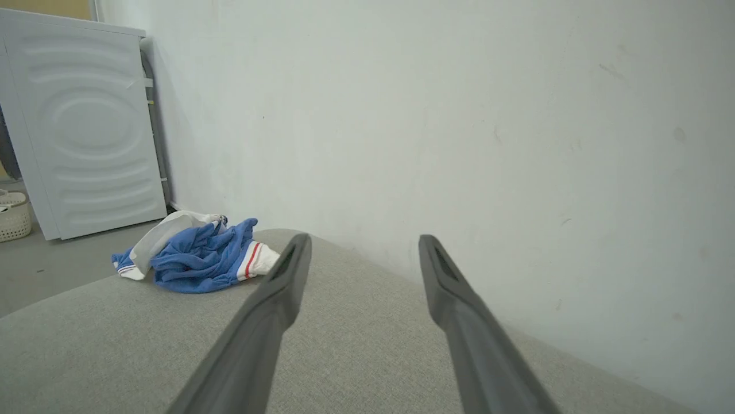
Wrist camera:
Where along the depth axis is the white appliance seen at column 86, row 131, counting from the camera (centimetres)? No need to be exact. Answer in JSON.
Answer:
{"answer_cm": 117}
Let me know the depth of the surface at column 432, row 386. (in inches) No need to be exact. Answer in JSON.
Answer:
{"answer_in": 10}
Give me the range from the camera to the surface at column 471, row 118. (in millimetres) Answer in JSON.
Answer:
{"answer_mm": 451}
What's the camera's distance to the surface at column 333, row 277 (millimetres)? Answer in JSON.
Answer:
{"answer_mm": 429}
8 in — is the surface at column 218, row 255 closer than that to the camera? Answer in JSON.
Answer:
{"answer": false}
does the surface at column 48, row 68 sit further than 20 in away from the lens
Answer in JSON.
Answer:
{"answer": true}
